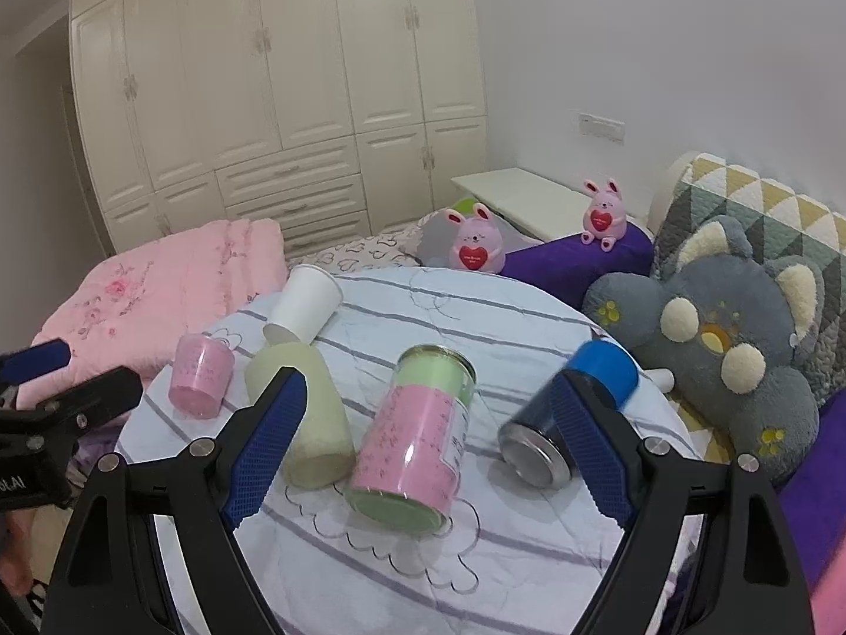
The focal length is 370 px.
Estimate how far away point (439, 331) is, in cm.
39.6
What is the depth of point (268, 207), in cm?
185.6
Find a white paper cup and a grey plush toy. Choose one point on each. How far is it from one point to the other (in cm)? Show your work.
White paper cup: at (310, 298), depth ≈ 38.8 cm
Grey plush toy: at (729, 322), depth ≈ 51.0 cm
Offset in the image plane ≈ 70.4 cm
Depth offset = 51.0 - 38.8 = 12.2 cm
Total distance = √(offset in the image plane² + depth offset²) = √(70.4² + 12.2²) = 71.4 cm
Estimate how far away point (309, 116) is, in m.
1.715
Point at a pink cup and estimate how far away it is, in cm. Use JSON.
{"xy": [202, 369], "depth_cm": 30.0}
